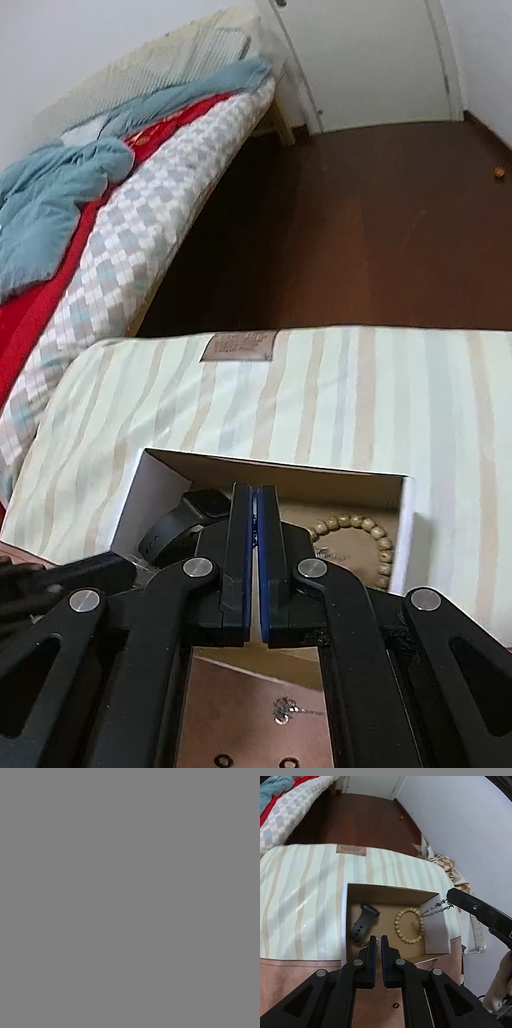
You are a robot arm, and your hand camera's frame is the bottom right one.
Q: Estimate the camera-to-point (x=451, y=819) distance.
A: approx. 76.9 centimeters
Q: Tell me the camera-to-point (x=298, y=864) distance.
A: approx. 20.6 centimeters
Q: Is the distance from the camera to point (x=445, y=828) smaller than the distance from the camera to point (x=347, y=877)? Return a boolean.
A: false
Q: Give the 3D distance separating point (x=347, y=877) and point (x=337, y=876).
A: approx. 2.2 centimeters
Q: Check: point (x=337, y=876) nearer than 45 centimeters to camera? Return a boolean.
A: true
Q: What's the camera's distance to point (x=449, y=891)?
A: approx. 12.9 centimeters
